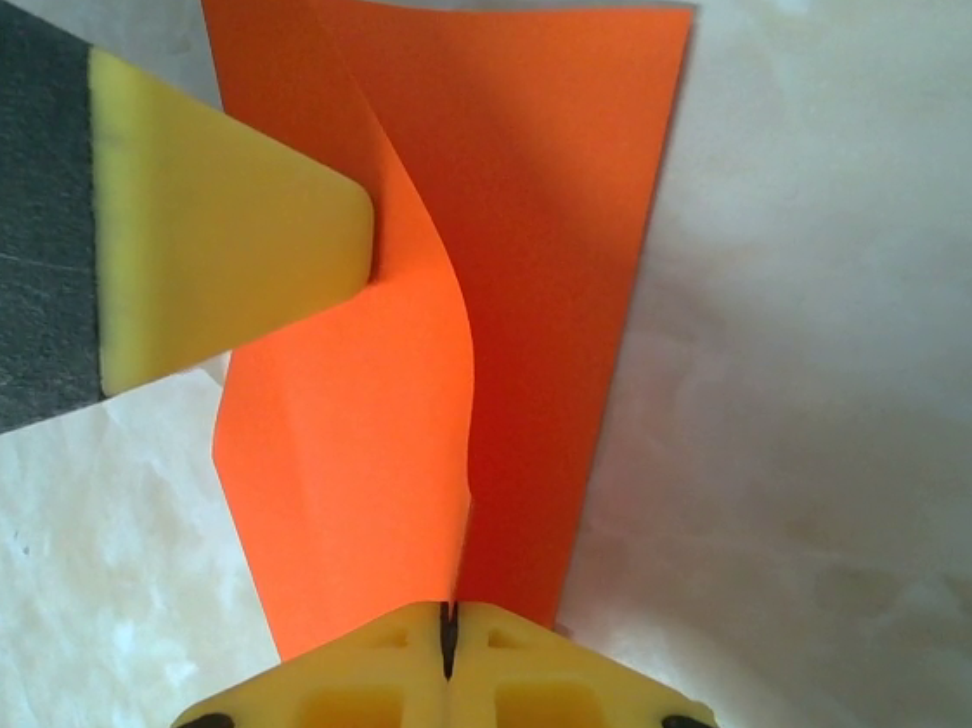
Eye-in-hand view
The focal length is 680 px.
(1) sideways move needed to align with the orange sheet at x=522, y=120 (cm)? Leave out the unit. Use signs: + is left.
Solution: -1.2
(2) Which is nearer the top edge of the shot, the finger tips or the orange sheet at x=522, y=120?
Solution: the orange sheet at x=522, y=120
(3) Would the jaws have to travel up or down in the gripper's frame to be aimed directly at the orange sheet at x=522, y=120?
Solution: up
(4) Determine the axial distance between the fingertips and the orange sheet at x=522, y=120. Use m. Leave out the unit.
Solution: 0.055
